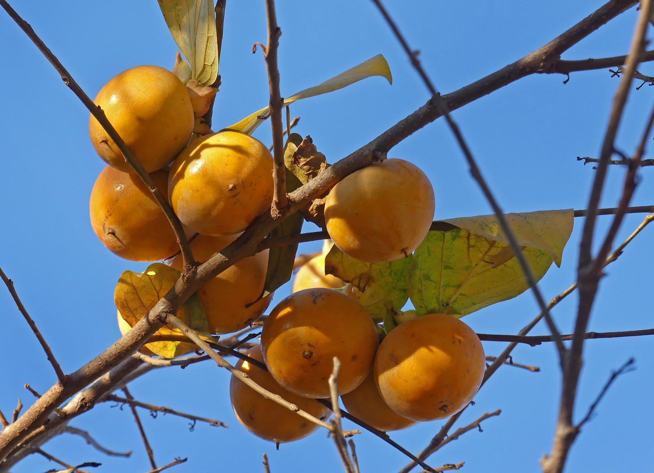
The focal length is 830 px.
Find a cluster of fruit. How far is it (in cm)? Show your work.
Location: (308, 315)
Edge pixels: (95, 99), (452, 413)
Size in the image = √((452 - 95)² + (413 - 99)²) = 475 px
True size ≈ 26.3 cm
Depth = focal length · true size / size in the image = 830 · 26.3 / 475 = 46.0 cm
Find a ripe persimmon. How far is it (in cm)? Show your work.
Location: (318, 341)
Edge pixels: (262, 345), (377, 337)
Size in the image = √((377 - 262)² + (345 - 337)²) = 115 px
True size ≈ 6.5 cm
Depth = focal length · true size / size in the image = 830 · 6.5 / 115 = 46.9 cm
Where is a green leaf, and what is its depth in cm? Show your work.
Location: (320, 90)
Edge pixels: (225, 129), (387, 62)
Size in the image = √((387 - 225)² + (129 - 62)²) = 175 px
True size ≈ 10.0 cm
Depth = focal length · true size / size in the image = 830 · 10.0 / 175 = 47.4 cm
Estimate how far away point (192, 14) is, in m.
0.494
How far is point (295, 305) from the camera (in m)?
0.475
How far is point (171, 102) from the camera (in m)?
0.459
